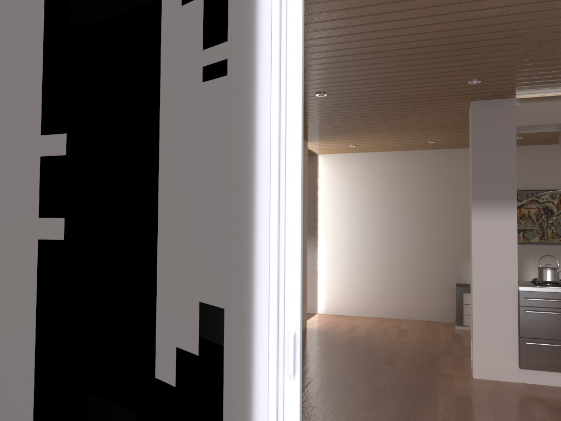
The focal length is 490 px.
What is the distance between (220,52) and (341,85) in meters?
2.62

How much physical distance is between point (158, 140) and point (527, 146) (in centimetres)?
683

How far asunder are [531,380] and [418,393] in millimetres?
1181

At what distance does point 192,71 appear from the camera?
1878mm

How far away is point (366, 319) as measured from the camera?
7.68 m

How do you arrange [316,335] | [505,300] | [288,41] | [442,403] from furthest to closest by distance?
[316,335], [505,300], [442,403], [288,41]

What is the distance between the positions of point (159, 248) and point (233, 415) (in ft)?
2.23

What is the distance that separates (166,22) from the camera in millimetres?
1924

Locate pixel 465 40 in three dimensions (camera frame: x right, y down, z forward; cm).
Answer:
(124, -114, 326)

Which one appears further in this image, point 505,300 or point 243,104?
point 505,300

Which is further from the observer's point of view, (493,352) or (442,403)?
(493,352)

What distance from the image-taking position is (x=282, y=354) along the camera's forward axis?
174 centimetres

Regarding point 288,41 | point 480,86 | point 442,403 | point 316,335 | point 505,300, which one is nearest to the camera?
point 288,41

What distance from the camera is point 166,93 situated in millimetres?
1913

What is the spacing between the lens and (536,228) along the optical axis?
719cm

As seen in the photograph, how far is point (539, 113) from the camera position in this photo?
459 cm

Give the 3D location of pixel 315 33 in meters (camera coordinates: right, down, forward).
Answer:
(0.23, -1.15, 3.17)

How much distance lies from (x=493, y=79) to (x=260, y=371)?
136 inches

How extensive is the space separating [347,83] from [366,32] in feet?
3.66

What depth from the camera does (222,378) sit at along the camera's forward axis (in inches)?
70.4

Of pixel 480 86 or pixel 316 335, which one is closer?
pixel 480 86

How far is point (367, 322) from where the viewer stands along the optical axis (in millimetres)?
7498

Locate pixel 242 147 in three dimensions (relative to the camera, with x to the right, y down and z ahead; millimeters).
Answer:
(-139, -234, 1798)
